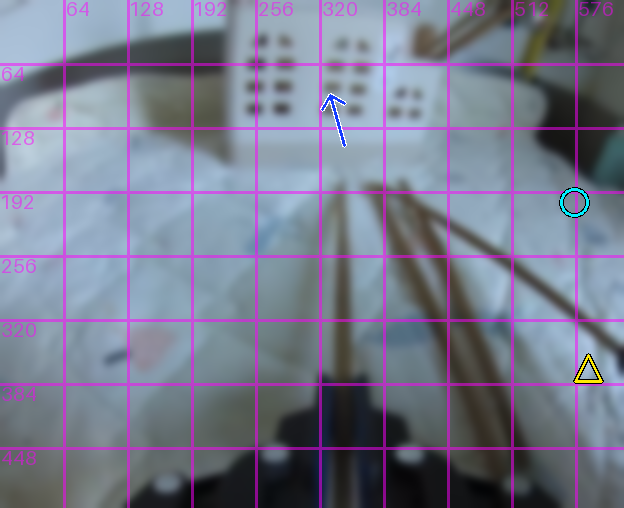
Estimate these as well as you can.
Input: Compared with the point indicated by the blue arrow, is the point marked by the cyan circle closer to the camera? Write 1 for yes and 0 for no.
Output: 0
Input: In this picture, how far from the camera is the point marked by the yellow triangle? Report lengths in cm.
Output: Roughly 15.3 cm
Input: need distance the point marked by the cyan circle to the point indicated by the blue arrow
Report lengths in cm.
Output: Roughly 30.2 cm
